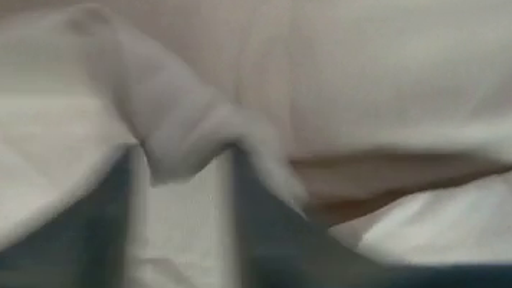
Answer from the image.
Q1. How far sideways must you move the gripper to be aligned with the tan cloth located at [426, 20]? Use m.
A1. 0.09 metres right

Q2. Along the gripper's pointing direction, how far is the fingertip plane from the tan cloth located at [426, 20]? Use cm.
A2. Approximately 8 centimetres

